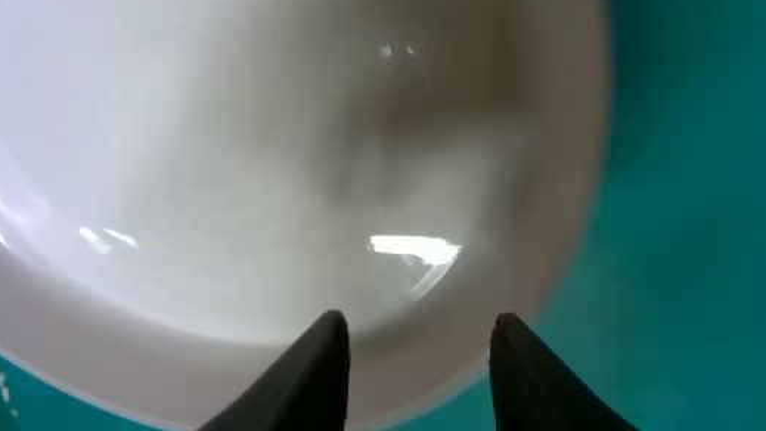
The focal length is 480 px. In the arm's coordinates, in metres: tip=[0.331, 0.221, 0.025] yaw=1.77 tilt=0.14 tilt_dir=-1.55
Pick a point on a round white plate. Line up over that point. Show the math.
Round white plate: pixel (245, 92)
Where the gripper would land: (430, 274)
Error right in the picture ≈ -0.044 m
Error up in the picture ≈ 0.041 m
Picture right, in the arm's axes = (cos(yaw), sin(yaw)) = (cos(1.77), sin(1.77)) = (-0.198, 0.980)
Picture up, in the arm's axes = (-sin(yaw), cos(yaw)) = (-0.980, -0.198)
Move = error right × picture right + error up × picture up = -0.044 × (-0.198, 0.980) + 0.041 × (-0.980, -0.198) = (-0.031, -0.051) m
New position = tip + move = (0.331, 0.221) + (-0.031, -0.051) = (0.300, 0.170) m
Distance to move = √((-0.031)² + (-0.051)²) = 0.060 m
Lined up to begin with (within 0.02 m)? 0.060 ≥ 0.02, so no
